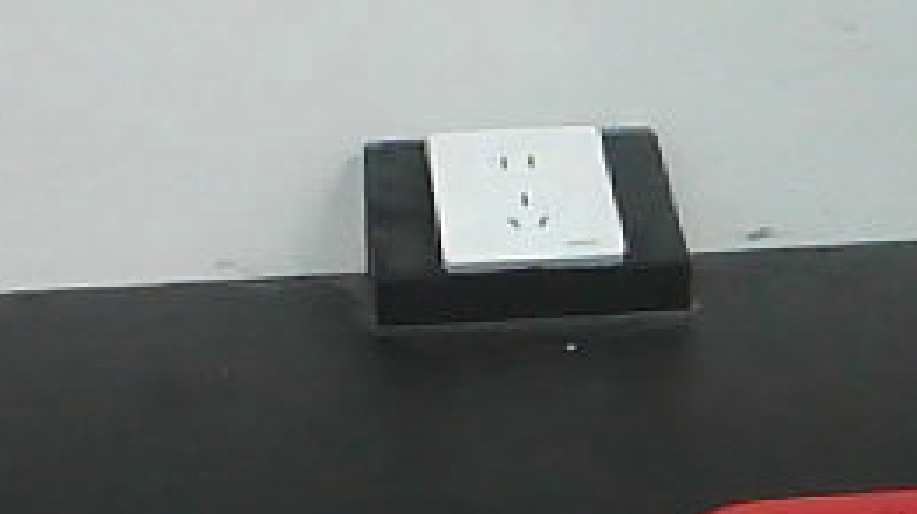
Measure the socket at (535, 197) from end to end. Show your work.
Actual span ≈ 8.6 cm
Edge pixels: (435, 204), (613, 193)
Span in the image = √((613 − 435)² + (204 − 193)²) = 178 px
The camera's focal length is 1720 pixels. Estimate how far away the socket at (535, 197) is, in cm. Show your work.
Depth = focal length × actual span ÷ span in the image = 1720 × 8.6 ÷ 178 = 83.1 cm
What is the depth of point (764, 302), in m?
0.81
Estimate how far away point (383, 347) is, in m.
0.78
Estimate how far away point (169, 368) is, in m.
0.76
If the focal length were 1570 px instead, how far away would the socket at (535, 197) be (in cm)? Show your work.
Depth = focal length × actual span ÷ span in the image = 1570 × 8.6 ÷ 178 = 75.9 cm
